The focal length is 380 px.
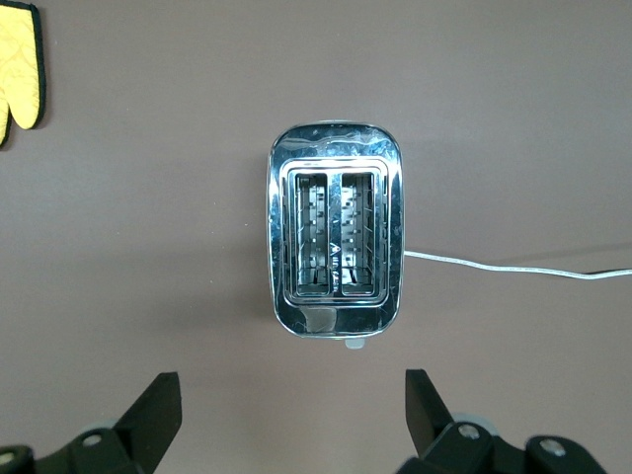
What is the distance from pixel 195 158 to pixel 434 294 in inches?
17.29

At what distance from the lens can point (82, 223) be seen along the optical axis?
0.615m

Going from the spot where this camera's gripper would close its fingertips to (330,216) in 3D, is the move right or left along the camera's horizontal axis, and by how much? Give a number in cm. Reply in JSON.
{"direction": "right", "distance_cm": 2.4}

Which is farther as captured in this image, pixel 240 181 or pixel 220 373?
pixel 220 373

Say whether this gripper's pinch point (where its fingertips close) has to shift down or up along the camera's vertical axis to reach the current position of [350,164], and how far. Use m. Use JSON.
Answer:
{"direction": "up", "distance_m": 0.140}

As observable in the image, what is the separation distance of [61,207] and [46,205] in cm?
2.5

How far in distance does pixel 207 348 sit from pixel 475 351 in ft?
1.461

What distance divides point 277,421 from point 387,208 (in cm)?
44.0

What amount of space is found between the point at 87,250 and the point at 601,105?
84.0 cm

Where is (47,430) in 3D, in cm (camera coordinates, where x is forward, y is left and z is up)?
(66.2, 47.3, -33.5)

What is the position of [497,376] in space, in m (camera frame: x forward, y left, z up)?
(0.634, -0.299, -0.231)

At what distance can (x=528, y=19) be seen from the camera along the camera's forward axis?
1.848 feet

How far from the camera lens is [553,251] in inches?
23.81

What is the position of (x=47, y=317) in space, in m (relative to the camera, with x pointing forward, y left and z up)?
(0.636, 0.455, -0.133)

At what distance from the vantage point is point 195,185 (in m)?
0.605

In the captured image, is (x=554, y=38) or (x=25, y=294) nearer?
(x=554, y=38)

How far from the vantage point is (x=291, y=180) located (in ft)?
1.386

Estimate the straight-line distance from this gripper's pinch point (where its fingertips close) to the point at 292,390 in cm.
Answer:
52.1

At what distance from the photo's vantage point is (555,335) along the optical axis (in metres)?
0.622

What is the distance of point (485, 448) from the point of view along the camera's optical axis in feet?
0.321

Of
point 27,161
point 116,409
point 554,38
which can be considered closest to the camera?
point 554,38

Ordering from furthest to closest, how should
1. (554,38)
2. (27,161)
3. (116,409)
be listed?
1. (116,409)
2. (27,161)
3. (554,38)

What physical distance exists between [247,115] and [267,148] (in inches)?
2.34

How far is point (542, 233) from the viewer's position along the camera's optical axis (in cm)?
60.2

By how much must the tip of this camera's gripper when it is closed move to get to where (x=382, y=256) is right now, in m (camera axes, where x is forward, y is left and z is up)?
(0.271, -0.084, 0.040)

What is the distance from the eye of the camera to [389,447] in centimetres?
65.5
